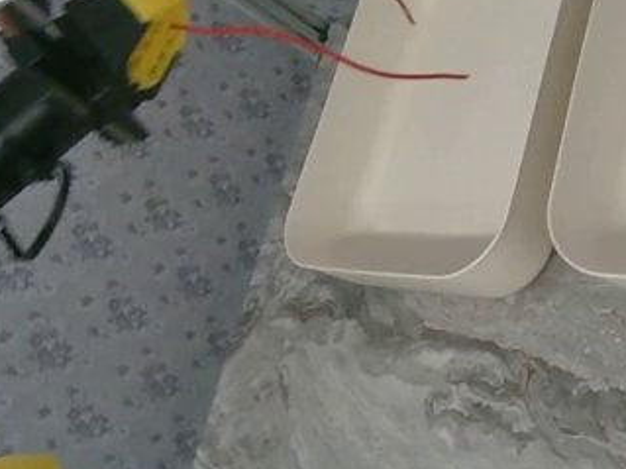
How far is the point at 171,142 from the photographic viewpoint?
34.88 inches

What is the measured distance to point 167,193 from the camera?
2.892ft

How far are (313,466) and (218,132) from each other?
0.419 m

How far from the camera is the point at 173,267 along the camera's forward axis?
88.4 cm

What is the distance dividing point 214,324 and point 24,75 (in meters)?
0.510

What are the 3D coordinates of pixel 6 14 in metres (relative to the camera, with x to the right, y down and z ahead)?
(-0.178, -0.129, 0.458)

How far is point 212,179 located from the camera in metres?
0.918

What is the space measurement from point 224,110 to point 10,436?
41.9 centimetres

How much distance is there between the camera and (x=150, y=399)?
2.837 ft

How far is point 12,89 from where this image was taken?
0.450 metres

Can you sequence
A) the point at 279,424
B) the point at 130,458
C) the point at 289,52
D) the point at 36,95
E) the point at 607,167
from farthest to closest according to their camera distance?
the point at 289,52 > the point at 130,458 > the point at 279,424 > the point at 607,167 > the point at 36,95

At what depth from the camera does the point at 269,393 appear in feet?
2.509

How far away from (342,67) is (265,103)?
0.788ft

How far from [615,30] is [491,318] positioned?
0.773ft

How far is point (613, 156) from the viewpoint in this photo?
1.729 ft

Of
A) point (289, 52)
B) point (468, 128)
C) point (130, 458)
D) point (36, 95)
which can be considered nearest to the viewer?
point (36, 95)

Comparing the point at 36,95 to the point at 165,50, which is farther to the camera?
the point at 165,50

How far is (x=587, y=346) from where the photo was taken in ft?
1.701

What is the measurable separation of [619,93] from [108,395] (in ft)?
1.947

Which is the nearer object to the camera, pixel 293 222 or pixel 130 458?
pixel 293 222

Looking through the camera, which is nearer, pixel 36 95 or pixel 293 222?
pixel 36 95

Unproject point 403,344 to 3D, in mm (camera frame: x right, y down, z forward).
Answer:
(78, 93, 654)

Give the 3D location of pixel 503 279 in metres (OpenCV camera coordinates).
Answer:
(0.138, 0.033, 0.547)
